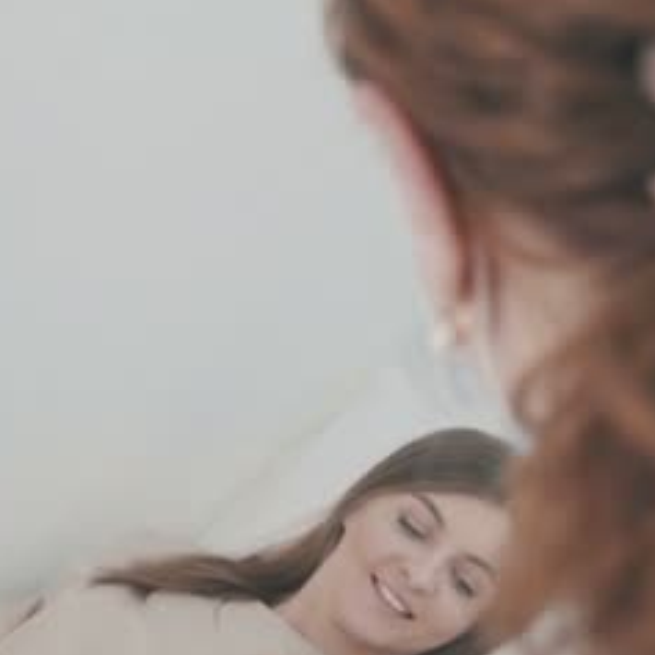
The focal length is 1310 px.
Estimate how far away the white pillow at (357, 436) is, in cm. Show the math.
Edge pixels: (196, 541), (506, 407)
Physical size ≈ 37.0 cm
Size in pixels = √((506 - 196)² + (541 - 407)²) = 338 px
Depth = focal length · physical size / size in pixels = 1310 · 37.0 / 338 = 143.4 cm
